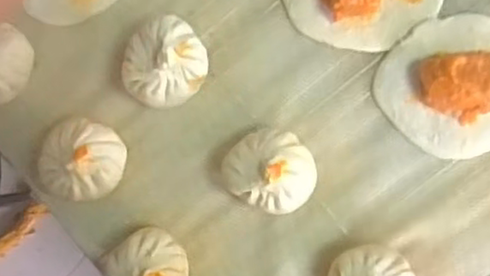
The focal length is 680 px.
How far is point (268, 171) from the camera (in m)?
0.405
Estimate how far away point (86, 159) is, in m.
0.411
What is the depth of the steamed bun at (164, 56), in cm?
42.1
